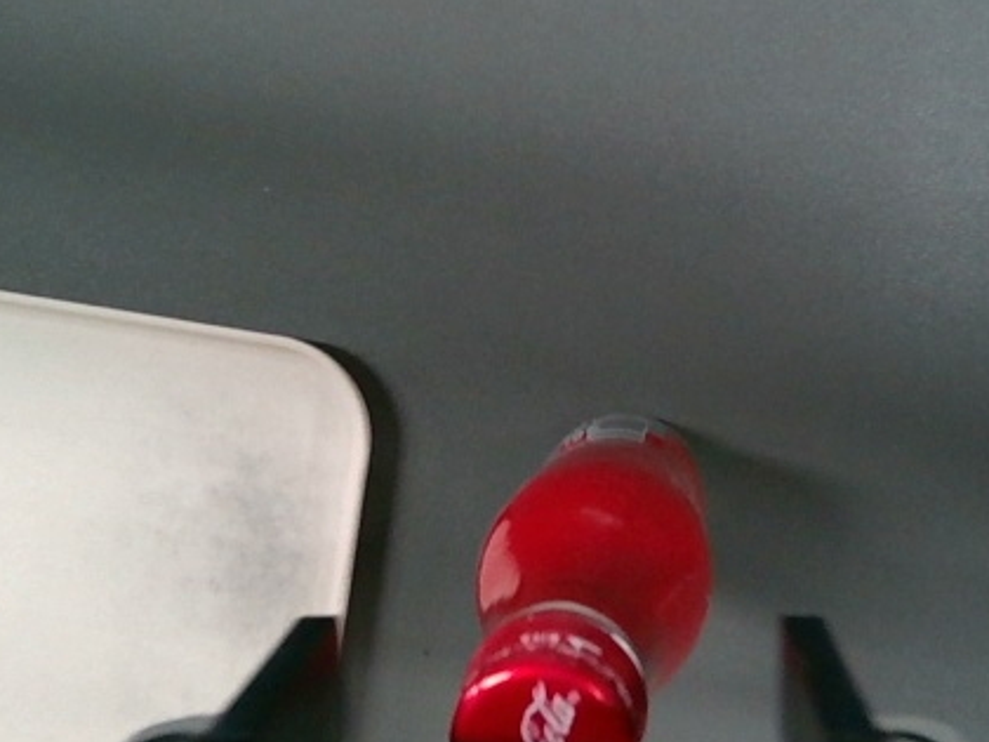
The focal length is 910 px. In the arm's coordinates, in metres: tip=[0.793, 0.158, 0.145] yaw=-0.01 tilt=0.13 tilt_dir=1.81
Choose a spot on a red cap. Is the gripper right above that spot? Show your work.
Red cap: pixel (549, 740)
Where the gripper would land: (549, 647)
Gap right in the image ≈ 0.004 m
Gap up in the image ≈ 0.003 m
Image right, in the arm's axes = (cos(yaw), sin(yaw)) = (cos(-0.01), sin(-0.01)) = (1.000, -0.010)
Image up, in the arm's axes = (-sin(yaw), cos(yaw)) = (0.010, 1.000)
Move = gap right * image right + gap up * image up = 0.004 * (1.000, -0.010) + 0.003 * (0.010, 1.000) = (0.004, 0.003) m
New position = tip + move = (0.793, 0.158) + (0.004, 0.003) = (0.797, 0.161) m
Distance to move = sqrt(0.004^2 + 0.003^2) = 0.005 m
Lined up (within 0.02 m)? 0.005 < 0.02, so yes
